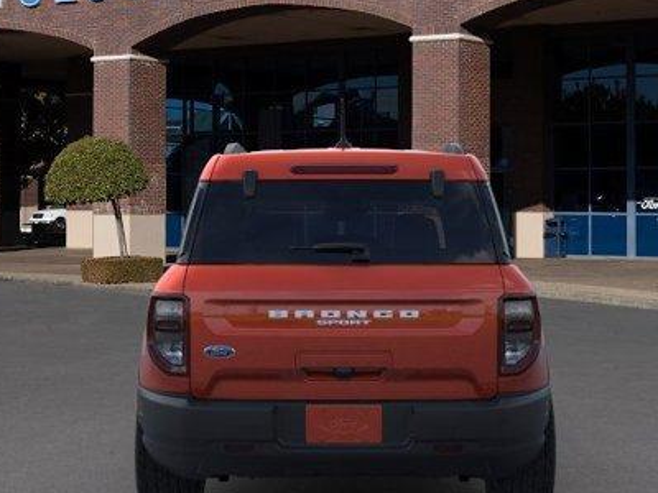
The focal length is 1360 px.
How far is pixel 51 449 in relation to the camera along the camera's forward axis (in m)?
8.99

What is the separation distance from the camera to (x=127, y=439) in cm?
933

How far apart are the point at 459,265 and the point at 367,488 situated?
205cm

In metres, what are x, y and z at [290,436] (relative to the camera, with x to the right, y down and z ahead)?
(-0.17, 0.84, 6.04)

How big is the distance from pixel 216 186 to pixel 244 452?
4.32 feet

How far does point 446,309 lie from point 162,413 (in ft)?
4.51

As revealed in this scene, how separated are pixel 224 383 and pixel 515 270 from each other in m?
1.46

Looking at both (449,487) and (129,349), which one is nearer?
(449,487)

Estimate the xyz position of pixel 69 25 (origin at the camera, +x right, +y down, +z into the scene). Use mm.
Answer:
(-6796, -5805, 35634)

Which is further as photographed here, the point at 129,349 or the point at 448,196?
the point at 129,349

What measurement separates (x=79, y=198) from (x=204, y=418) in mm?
24237

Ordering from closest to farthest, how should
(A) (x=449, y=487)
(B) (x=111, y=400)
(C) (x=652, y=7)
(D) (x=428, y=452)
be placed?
(D) (x=428, y=452)
(A) (x=449, y=487)
(B) (x=111, y=400)
(C) (x=652, y=7)

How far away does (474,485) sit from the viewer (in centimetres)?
785

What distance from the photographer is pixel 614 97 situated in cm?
3715

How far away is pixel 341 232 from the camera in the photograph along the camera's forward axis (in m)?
6.54

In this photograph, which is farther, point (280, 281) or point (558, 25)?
point (558, 25)

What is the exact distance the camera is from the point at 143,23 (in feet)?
112

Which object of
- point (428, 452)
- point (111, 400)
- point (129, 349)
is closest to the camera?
point (428, 452)

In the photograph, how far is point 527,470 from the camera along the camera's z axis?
22.0 feet

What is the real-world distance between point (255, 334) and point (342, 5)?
25769mm

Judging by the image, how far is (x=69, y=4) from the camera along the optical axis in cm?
3566

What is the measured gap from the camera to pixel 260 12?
33.0m

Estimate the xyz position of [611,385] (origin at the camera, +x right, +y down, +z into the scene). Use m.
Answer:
(2.53, 1.25, 12.15)
